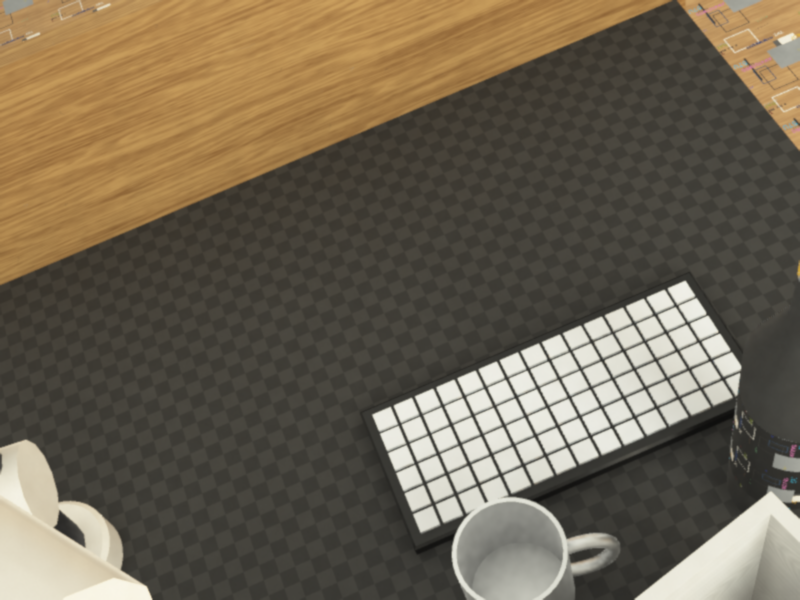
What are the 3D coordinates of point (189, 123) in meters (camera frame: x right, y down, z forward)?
(-0.191, -0.161, 1.029)

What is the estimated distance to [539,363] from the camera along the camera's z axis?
92.6cm

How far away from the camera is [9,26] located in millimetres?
2475

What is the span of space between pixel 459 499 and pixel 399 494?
0.157 ft

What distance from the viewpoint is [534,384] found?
91.8 cm

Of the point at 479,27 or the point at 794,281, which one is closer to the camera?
the point at 794,281

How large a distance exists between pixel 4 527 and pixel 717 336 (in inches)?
25.04

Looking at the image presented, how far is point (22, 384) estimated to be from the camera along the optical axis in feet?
3.383

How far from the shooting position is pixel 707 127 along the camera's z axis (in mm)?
1041

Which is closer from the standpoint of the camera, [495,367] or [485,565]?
[485,565]

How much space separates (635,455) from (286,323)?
33.1cm

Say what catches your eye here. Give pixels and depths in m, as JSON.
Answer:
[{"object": "mug", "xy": [522, 553], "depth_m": 0.855}]

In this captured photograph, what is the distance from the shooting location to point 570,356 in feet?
3.024

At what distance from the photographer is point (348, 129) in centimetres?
110.9

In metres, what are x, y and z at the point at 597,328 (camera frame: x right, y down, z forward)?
(0.163, 0.023, 0.931)

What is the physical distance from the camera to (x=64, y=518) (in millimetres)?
867

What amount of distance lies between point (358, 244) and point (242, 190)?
0.468ft

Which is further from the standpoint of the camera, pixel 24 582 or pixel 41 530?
pixel 41 530
